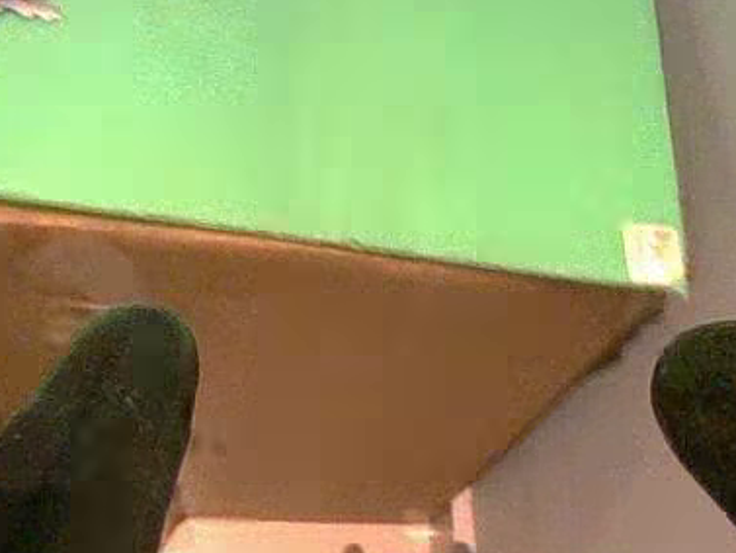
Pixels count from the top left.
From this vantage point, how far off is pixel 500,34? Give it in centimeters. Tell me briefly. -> 34.1 cm or so.
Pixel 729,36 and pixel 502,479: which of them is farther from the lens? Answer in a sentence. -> Pixel 502,479 is further away.
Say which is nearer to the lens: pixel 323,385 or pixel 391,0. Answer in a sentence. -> Pixel 391,0 is in front.
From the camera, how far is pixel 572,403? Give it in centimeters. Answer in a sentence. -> It's 46.0 cm away.
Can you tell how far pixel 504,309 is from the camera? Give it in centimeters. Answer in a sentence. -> That's 34.4 cm.
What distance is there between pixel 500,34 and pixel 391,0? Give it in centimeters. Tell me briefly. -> Roughly 4.8 cm in a straight line.
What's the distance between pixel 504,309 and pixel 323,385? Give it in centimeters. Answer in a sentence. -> It comes to 12.6 cm.
